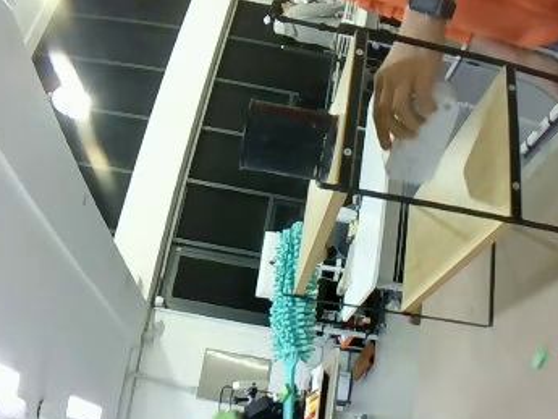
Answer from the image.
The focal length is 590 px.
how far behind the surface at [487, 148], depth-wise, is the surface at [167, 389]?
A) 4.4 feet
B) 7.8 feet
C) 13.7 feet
C) 13.7 feet

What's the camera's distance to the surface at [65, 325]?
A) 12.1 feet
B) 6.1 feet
A) 12.1 feet

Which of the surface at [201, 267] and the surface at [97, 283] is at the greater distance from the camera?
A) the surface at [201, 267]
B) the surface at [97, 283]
A) the surface at [201, 267]

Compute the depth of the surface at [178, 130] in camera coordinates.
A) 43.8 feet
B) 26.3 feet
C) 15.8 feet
C) 15.8 feet

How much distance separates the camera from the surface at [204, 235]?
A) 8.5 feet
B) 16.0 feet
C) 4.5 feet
B) 16.0 feet

